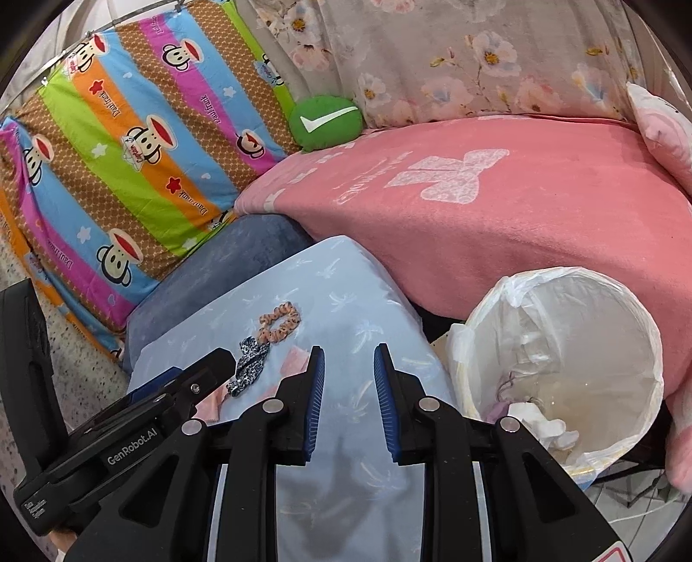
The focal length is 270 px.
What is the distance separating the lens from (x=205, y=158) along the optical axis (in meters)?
0.883

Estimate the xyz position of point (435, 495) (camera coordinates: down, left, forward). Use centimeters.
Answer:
(4.8, -2.0, 4.7)

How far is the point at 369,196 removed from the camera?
52.9cm

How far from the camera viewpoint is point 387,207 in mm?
479

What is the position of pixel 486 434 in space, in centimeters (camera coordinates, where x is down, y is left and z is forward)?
(4.6, -4.5, 6.9)

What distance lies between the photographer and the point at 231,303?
0.528m

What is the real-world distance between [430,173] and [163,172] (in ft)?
3.085

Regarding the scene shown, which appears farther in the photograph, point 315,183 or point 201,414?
point 315,183

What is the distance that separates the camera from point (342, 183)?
640 millimetres

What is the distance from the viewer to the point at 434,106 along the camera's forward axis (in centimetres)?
83.2

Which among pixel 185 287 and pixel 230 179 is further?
pixel 230 179

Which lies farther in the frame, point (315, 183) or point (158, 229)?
point (158, 229)

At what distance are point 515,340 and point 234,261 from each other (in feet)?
2.482

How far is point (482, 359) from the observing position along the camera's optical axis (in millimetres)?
307

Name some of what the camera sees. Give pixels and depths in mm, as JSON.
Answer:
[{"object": "white-lined trash bin", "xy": [562, 368], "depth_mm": 319}, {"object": "pillow", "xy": [326, 124], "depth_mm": 1078}, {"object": "scrunchies", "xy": [279, 322], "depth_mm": 422}]

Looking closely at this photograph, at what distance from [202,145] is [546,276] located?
1.169 meters

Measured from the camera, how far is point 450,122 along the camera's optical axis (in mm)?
776

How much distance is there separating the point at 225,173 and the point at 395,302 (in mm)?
992
